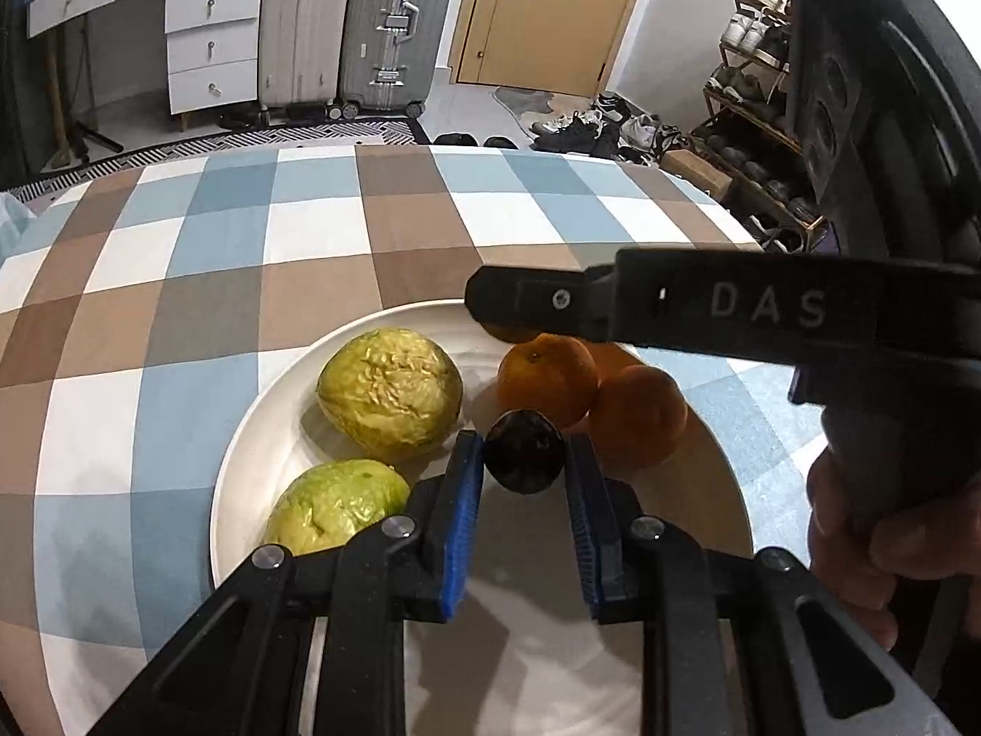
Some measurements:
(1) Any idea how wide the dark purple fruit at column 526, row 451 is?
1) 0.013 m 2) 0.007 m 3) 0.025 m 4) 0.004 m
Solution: 3
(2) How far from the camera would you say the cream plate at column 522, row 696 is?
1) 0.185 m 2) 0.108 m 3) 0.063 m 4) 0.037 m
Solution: 2
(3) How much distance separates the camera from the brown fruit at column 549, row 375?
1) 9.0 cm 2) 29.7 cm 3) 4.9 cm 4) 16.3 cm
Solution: 4
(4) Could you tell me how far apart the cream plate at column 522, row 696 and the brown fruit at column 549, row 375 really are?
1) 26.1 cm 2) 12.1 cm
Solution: 2
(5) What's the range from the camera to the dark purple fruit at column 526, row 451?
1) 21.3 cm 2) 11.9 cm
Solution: 2
